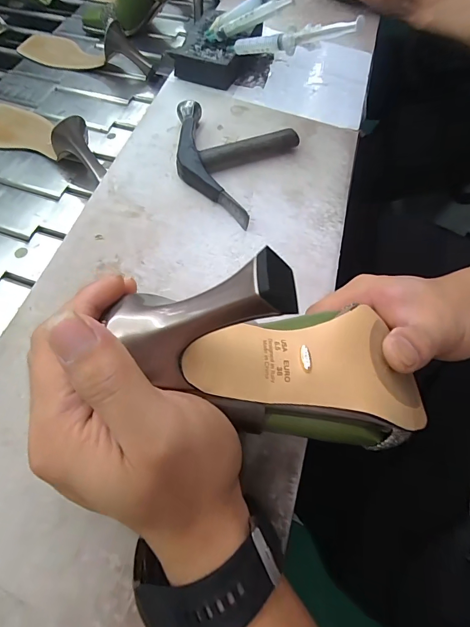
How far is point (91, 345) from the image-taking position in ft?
0.458

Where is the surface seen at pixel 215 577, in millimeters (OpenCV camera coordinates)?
(-10, 107, 176)

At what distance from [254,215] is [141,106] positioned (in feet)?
0.937

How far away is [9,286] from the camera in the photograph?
36.0 cm

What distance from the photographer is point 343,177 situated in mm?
372

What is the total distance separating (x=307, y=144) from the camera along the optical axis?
387mm

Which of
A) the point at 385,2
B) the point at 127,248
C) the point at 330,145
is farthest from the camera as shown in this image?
the point at 385,2

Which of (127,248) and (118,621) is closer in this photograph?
(118,621)

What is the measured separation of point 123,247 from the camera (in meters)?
0.322

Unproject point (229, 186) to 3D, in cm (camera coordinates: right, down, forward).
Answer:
(-0.7, -13.4, 35.2)

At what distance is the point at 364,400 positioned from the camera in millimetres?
203

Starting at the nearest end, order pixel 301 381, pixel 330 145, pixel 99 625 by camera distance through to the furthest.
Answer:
pixel 301 381, pixel 99 625, pixel 330 145

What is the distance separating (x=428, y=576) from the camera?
1.086 feet

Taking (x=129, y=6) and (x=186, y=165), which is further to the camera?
(x=129, y=6)

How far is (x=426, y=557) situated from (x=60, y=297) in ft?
1.182

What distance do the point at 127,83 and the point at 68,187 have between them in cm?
24.2

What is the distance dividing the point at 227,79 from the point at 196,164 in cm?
15.5

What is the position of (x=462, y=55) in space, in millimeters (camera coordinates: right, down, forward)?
(409, -472, 613)

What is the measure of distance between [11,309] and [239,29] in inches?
16.31

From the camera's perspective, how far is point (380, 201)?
2.651ft

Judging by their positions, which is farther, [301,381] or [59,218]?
[59,218]

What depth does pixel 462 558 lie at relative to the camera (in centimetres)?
32.1

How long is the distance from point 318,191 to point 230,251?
0.386 feet
